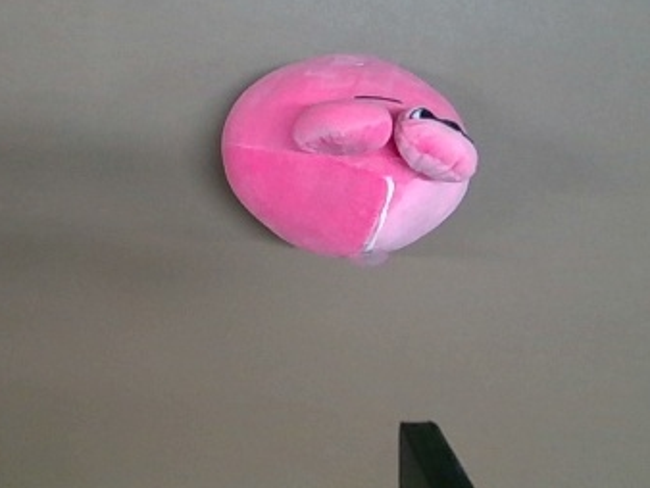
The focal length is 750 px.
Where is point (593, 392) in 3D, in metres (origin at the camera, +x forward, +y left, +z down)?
(0.723, -0.239, 0.132)

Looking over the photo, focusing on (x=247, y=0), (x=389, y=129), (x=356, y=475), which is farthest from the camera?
(x=356, y=475)

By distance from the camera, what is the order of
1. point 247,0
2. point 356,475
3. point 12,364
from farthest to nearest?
1. point 356,475
2. point 12,364
3. point 247,0

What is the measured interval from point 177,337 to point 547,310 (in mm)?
330

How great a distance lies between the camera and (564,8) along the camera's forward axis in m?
0.630

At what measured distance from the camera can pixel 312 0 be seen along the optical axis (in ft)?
1.994

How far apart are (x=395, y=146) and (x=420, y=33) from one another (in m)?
0.173

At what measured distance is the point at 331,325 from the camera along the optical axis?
68.4 centimetres

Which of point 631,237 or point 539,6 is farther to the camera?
point 631,237

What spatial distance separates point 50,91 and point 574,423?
1.827 ft

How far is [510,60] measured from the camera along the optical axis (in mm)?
637

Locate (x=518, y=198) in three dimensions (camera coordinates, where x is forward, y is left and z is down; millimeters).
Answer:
(669, -165, -41)

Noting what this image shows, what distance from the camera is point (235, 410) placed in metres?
0.697

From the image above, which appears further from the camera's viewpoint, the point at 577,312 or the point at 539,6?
the point at 577,312

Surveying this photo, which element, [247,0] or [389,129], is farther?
[247,0]

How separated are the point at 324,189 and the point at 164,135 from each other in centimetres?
18.4

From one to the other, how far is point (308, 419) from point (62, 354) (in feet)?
0.766

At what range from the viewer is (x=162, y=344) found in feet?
2.214

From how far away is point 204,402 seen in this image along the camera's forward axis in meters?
0.693

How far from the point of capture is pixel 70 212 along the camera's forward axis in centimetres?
63.5

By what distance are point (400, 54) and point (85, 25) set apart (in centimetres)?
26.7

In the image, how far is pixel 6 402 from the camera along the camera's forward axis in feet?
2.217

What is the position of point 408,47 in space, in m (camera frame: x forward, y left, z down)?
(0.626, -0.070, -0.166)
